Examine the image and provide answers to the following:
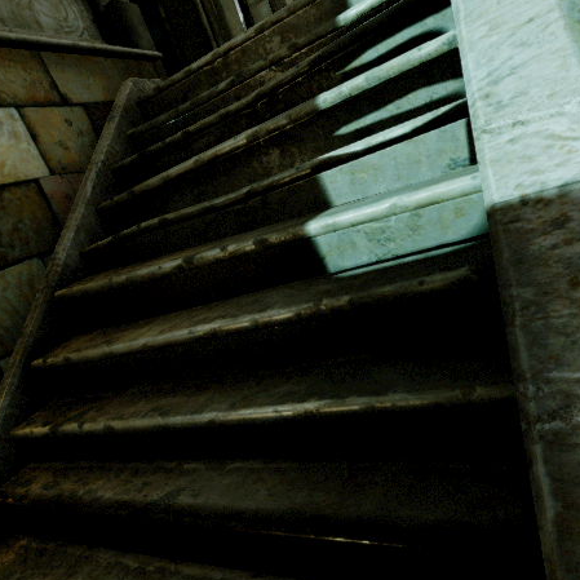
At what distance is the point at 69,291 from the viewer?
7.96 feet

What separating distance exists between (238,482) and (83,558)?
85 cm

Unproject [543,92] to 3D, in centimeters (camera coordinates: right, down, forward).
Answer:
(77, -60, 130)

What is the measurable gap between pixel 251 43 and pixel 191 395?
245 cm

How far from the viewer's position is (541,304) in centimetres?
100

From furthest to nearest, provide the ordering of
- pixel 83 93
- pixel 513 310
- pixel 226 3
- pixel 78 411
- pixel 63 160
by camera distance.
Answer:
1. pixel 226 3
2. pixel 83 93
3. pixel 63 160
4. pixel 78 411
5. pixel 513 310

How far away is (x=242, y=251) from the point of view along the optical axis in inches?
72.8

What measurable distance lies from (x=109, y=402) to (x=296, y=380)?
1.06 meters

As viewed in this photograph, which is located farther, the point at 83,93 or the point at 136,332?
the point at 83,93

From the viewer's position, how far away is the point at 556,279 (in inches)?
39.8

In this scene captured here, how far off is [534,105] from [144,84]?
3.21 m

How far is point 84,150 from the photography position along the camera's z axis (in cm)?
307

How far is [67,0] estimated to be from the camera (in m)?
3.49

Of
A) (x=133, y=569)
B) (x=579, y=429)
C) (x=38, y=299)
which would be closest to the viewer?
(x=579, y=429)

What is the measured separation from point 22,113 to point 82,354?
1.70m

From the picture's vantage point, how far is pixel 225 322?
1.66m

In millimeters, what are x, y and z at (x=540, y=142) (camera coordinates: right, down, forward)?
(725, -421, 1219)

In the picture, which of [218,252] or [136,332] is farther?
[136,332]

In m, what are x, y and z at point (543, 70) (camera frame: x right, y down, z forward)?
(0.80, -0.68, 1.34)

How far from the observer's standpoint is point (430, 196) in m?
1.49

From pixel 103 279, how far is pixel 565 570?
7.37 feet

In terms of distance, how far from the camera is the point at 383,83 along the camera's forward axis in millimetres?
1914

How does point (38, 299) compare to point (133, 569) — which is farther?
point (38, 299)
